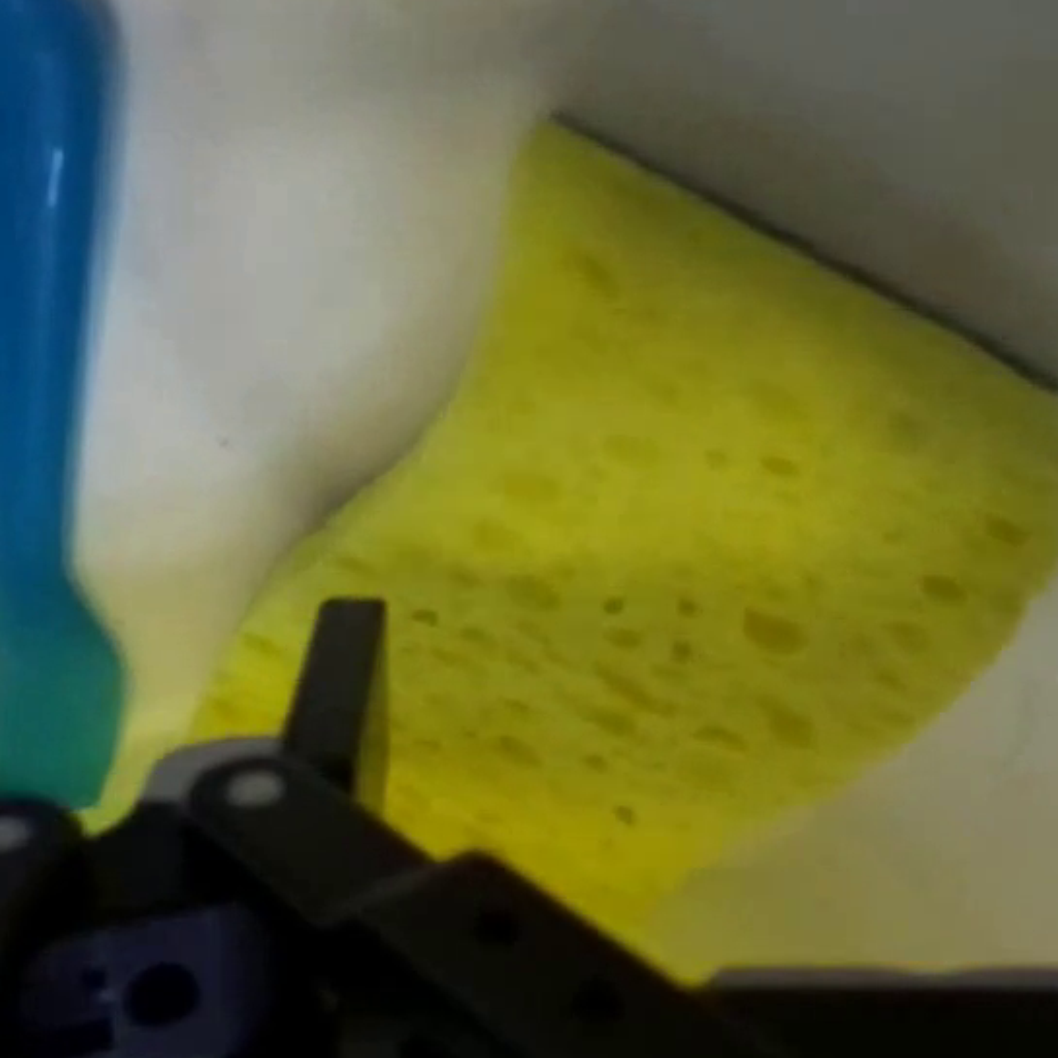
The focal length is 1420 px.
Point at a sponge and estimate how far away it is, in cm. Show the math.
Position in the image: (690, 529)
Edges: (418, 446), (912, 739)
Size in pixels = √((912 - 418)² + (739 - 446)²) = 574 px
Real size ≈ 6.9 cm
Distance = focal length · real size / size in pixels = 1420 · 6.9 / 574 = 17.1 cm
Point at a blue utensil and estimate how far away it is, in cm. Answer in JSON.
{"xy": [16, 358], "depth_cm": 19.3}
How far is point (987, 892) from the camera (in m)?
0.212
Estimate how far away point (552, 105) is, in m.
0.161
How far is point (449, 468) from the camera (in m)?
0.167
